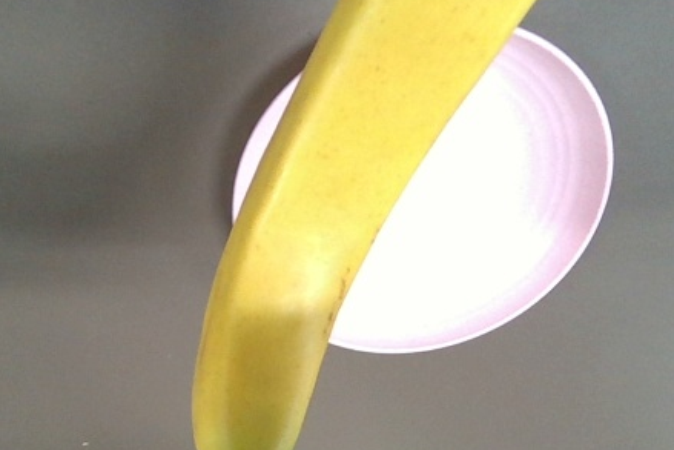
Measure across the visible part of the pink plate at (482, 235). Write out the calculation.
Actual size: about 17.8 cm
Edge pixels: (411, 351), (585, 76)
Size in the image = sqrt((585 - 411)^2 + (351 - 76)^2) = 325 px
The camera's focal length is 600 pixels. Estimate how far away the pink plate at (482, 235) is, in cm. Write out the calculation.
Distance from the camera = focal length * actual size / size in the image = 600 * 17.8 / 325 = 32.9 cm
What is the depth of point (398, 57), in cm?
10.8
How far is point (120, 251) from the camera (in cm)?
35.0
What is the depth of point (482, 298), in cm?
36.2
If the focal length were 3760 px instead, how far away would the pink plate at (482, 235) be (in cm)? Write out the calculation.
Distance from the camera = focal length * actual size / size in the image = 3760 * 17.8 / 325 = 205.9 cm
